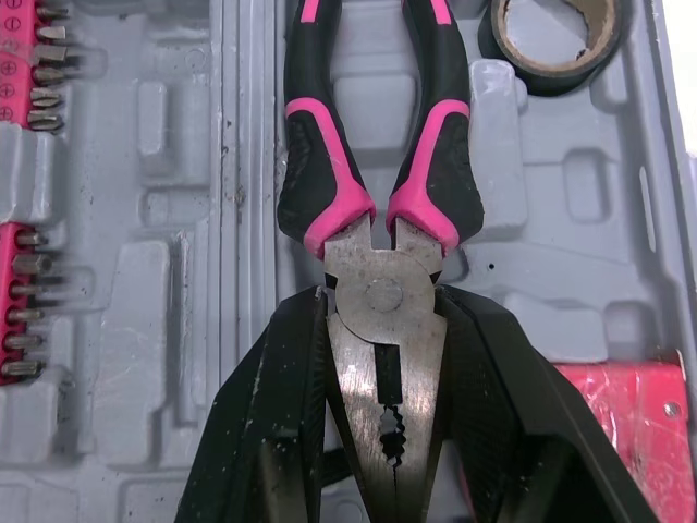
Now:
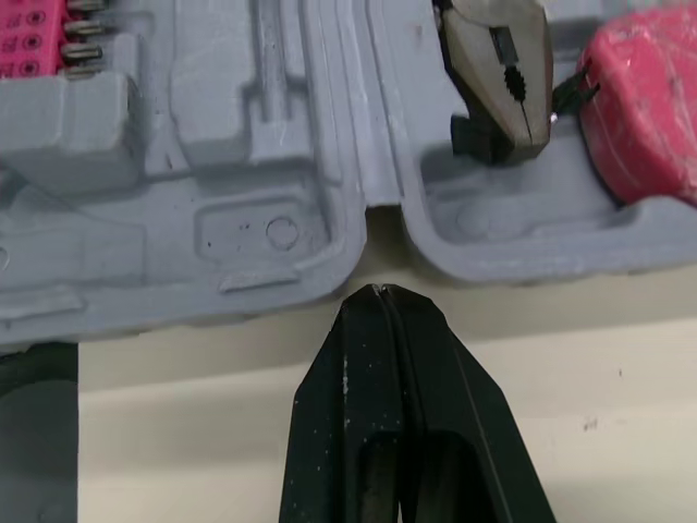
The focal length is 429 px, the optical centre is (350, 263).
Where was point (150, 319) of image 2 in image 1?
out of view
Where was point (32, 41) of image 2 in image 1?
out of view
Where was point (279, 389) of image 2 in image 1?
out of view
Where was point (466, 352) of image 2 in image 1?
on the gripper
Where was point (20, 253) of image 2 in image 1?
out of view
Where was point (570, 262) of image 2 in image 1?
out of view
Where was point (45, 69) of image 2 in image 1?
out of view
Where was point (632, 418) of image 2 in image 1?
out of view
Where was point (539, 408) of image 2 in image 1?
out of view
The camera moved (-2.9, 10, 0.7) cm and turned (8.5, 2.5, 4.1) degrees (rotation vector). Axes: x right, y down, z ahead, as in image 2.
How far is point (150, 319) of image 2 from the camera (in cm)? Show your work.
Match in image 1: out of view, so can't triangulate
Estimated depth ≈ 8.8 cm
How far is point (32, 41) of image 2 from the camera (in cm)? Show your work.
Match in image 1: out of view, so can't triangulate
Estimated depth ≈ 11.1 cm
